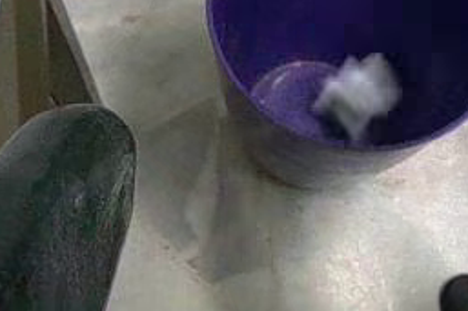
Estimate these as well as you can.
Measured across, the crumpled white paper comes to 8.9 cm.
The crumpled white paper sits 85.0 cm from the camera.
